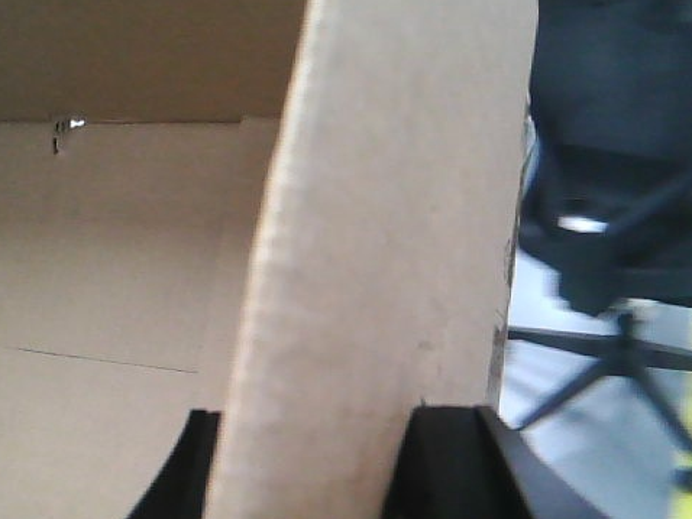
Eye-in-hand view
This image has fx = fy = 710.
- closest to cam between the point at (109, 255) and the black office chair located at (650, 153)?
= point at (109, 255)
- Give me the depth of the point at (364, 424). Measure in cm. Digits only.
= 8.9
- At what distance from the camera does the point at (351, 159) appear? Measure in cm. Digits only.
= 8.6
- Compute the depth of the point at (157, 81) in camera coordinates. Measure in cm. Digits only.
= 31.9
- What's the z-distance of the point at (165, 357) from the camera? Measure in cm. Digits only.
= 35.6
